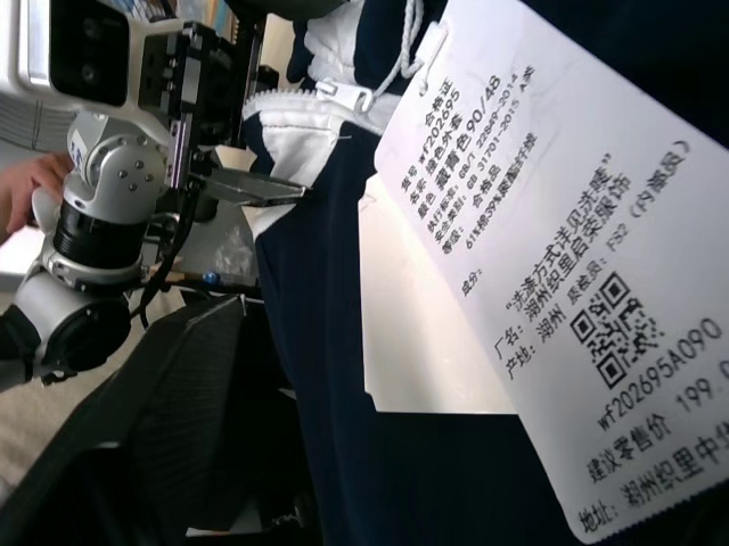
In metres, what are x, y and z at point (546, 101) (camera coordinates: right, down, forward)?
(0.039, -0.036, 0.093)

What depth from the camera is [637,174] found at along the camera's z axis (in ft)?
0.25

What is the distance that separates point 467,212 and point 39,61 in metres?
0.17

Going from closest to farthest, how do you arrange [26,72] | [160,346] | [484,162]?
[160,346] < [484,162] < [26,72]

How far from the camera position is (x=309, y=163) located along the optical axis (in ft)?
0.69

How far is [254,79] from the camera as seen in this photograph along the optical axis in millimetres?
234

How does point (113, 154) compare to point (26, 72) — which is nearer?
point (26, 72)

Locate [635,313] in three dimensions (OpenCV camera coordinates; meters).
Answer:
(0.046, 0.007, 0.074)

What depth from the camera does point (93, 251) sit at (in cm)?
30.8

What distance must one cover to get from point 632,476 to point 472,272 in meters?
0.05

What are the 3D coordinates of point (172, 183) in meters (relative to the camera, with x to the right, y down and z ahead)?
(-0.087, -0.042, 0.209)

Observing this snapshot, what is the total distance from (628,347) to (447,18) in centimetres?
10.3

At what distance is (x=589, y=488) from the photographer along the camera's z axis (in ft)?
0.25

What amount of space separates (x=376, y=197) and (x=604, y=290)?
0.10 m

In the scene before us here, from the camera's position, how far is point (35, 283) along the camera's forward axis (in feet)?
1.02

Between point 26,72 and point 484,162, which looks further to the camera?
point 26,72

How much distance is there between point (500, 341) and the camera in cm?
9.8

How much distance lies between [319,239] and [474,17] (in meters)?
0.11

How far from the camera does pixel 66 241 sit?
304 mm

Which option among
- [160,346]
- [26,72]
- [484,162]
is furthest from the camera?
[26,72]

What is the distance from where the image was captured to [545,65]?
0.310ft

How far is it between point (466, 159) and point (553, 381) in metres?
0.06

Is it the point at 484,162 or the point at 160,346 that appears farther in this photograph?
the point at 484,162
